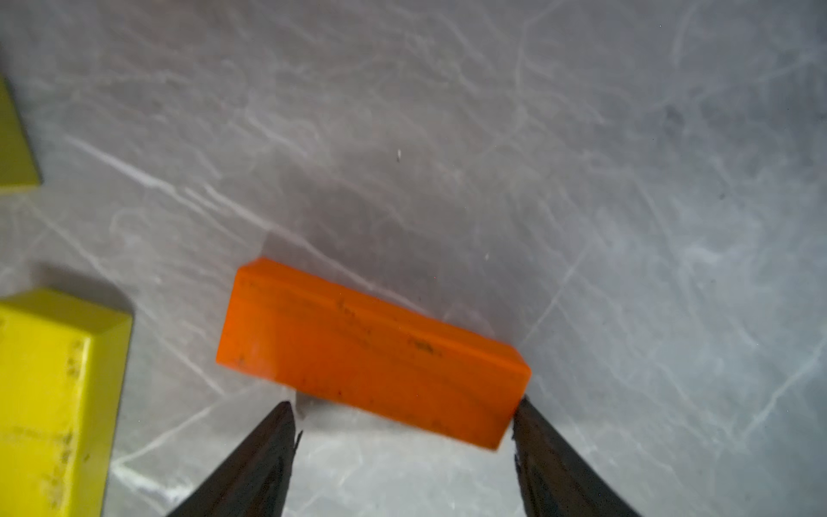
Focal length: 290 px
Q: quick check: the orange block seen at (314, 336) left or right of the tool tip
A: left
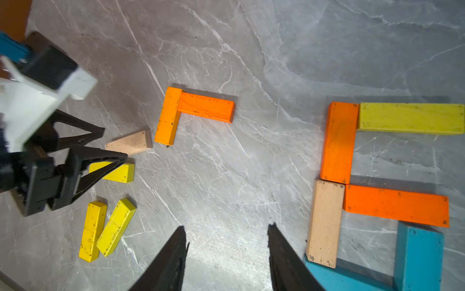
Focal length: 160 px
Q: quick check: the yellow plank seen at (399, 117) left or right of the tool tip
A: right
